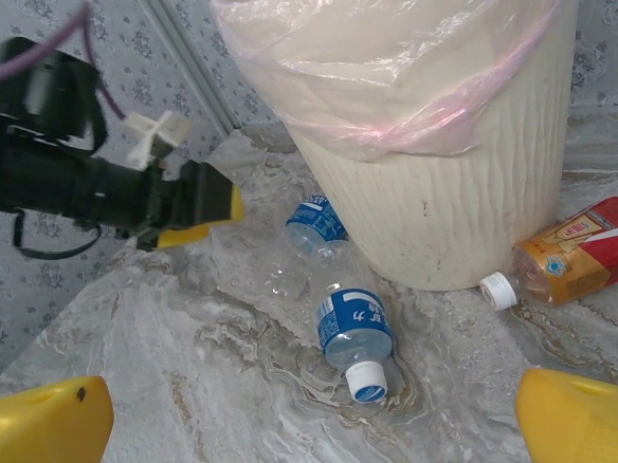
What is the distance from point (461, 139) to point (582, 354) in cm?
20.0

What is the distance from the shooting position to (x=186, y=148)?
87.0 cm

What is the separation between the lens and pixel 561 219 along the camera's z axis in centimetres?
41.0

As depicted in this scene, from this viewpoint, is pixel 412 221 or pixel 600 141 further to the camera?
pixel 600 141

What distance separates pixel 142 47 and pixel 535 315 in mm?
778

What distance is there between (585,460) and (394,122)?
216 millimetres

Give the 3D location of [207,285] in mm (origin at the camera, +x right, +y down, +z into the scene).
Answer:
(-136, 74, 555)

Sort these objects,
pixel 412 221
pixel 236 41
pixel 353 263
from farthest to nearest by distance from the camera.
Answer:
pixel 353 263
pixel 412 221
pixel 236 41

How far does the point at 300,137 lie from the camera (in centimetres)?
32.8

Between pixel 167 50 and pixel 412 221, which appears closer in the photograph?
pixel 412 221

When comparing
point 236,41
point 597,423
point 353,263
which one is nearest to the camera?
point 597,423

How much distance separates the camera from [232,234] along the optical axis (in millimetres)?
618

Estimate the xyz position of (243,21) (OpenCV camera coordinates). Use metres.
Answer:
(-0.039, -0.126, 0.248)

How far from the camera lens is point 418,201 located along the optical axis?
317 mm

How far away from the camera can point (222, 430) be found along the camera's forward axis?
39.3 centimetres

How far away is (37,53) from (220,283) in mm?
330

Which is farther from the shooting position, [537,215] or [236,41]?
[537,215]

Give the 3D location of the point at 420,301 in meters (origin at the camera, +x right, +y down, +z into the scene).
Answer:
(0.111, 0.070, 0.409)

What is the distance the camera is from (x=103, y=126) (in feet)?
1.131

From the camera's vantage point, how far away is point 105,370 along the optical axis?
51.7cm

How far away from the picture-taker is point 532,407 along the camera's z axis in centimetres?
8.7

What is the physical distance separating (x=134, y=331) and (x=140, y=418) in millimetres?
135

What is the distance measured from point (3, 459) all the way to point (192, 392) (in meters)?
0.408
